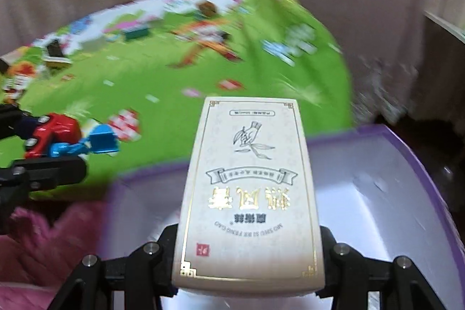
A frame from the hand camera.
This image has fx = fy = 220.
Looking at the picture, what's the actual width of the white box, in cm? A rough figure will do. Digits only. 5
